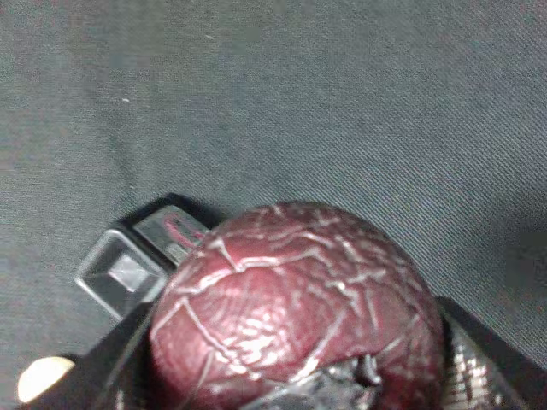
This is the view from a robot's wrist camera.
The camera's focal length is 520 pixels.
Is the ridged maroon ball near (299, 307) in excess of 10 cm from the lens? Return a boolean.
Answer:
false
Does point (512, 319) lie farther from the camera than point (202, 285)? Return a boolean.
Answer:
true
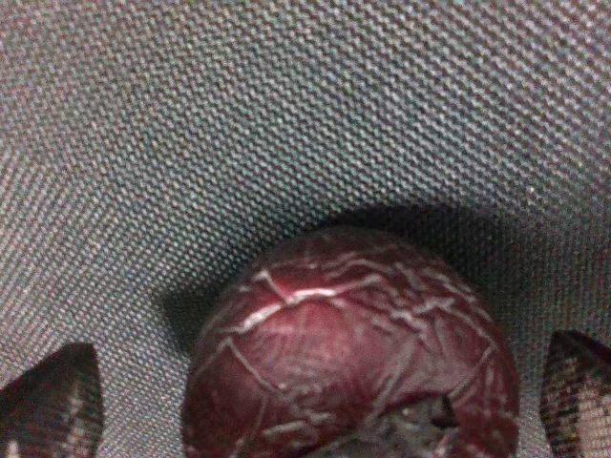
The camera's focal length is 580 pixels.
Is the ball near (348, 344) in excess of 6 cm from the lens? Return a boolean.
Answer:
true
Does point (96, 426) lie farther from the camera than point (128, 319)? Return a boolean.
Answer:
false
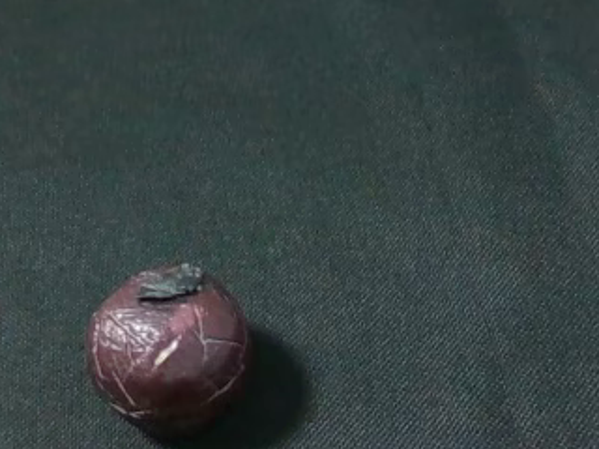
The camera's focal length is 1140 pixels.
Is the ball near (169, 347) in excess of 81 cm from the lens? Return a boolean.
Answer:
false
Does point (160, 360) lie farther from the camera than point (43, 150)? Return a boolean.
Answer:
false
